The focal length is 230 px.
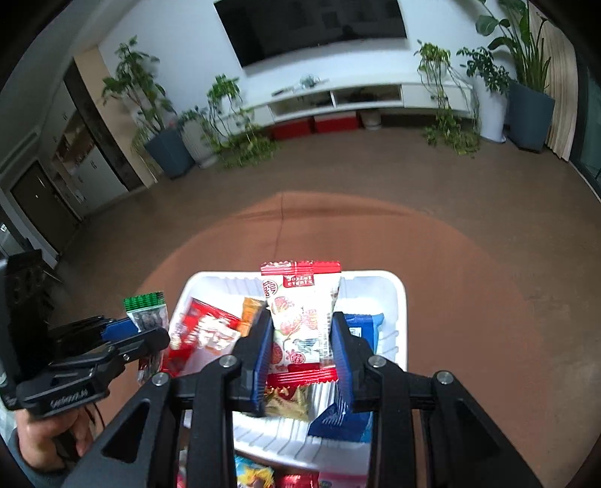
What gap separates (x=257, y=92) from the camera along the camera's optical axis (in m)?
1.510

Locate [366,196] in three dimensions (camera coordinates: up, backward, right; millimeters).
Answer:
(310, -1061, 317)

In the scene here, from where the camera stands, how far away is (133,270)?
132.7 cm

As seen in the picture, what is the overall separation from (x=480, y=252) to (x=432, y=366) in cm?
15.8

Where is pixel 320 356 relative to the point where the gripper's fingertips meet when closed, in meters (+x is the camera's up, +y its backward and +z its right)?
(-0.011, 0.024, 0.008)

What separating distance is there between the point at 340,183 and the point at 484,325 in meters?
1.112

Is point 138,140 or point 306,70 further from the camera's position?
point 138,140

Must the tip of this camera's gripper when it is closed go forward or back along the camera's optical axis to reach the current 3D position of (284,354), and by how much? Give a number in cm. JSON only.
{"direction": "back", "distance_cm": 2.5}

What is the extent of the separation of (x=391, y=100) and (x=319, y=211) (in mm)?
1513

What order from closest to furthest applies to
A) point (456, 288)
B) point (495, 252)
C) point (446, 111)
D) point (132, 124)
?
point (456, 288), point (495, 252), point (446, 111), point (132, 124)

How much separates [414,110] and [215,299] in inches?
76.86

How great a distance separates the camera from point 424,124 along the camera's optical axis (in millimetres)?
1374

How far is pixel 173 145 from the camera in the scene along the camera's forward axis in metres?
1.708

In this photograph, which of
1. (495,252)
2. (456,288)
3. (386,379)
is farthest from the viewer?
(495,252)

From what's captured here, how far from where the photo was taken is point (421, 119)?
54.54 inches

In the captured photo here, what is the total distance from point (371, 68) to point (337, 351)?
1.922 meters

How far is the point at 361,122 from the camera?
1522mm

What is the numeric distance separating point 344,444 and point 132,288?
1558 millimetres

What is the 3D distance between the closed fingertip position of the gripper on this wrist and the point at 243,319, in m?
0.134

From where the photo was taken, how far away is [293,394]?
0.579 ft

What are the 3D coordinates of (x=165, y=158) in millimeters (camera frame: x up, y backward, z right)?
(976, -1778, -1305)

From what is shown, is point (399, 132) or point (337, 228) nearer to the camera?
point (337, 228)

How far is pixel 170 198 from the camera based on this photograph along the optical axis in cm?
179.1

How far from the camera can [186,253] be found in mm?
392

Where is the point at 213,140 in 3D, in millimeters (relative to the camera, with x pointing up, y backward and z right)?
(1032, -1693, -753)

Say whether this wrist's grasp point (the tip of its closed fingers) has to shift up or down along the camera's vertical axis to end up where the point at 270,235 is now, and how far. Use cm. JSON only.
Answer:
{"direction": "up", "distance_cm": 7.3}

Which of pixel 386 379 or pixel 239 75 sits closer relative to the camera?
pixel 386 379
